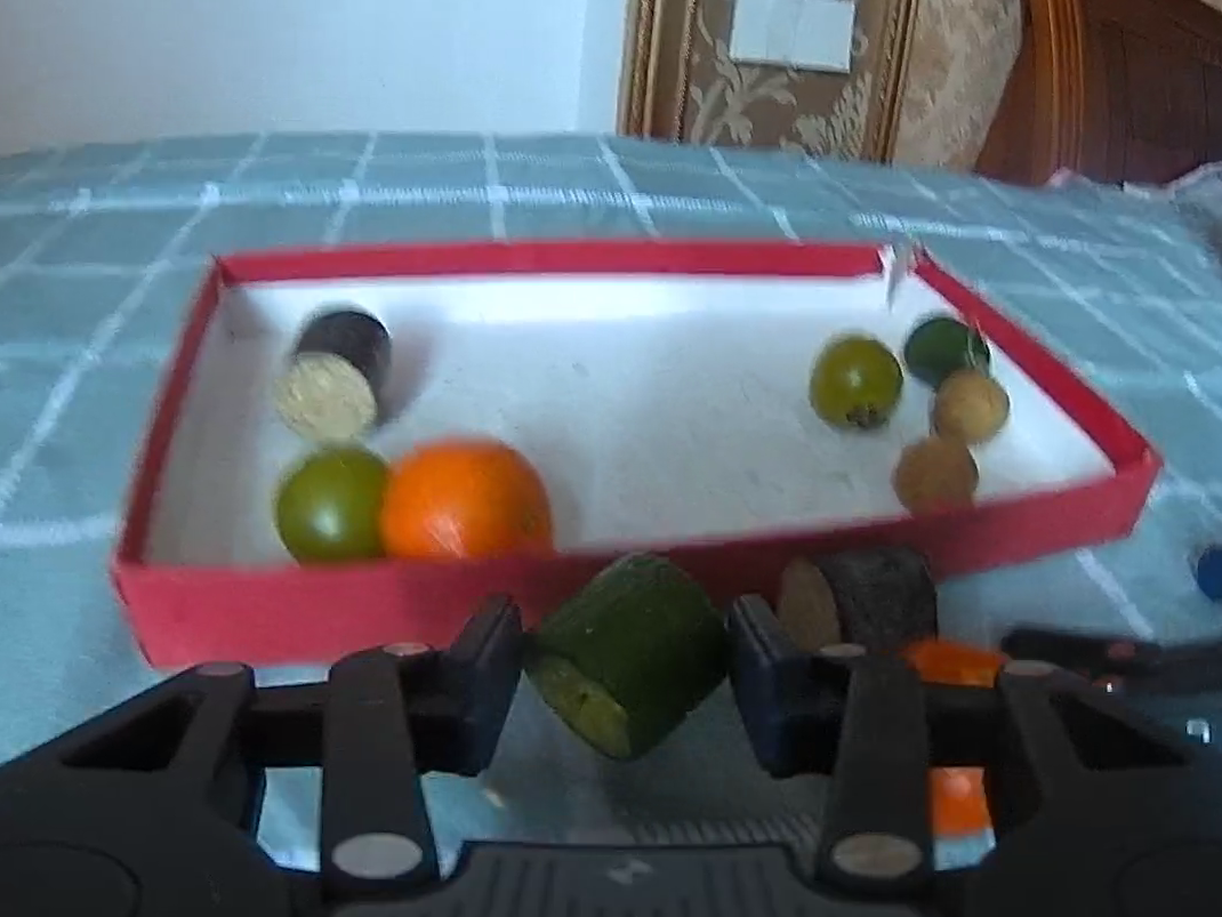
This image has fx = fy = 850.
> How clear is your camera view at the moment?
It is bright enough to see things, but the picture is somewhat blurry.
> Is the green chunk near (632, 666) small enough across to fit a 0.014 metres opening?
No
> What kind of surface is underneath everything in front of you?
It is a surface covered with a blue-green cloth that has a white grid pattern.
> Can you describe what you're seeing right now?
My gripper is holding a dark green cut chunk in front of a shallow red-edged box with a white inside, which holds an orange fruit, some green and tan round items and a dark-skinned cut piece.
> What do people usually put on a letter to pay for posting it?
A postage stamp
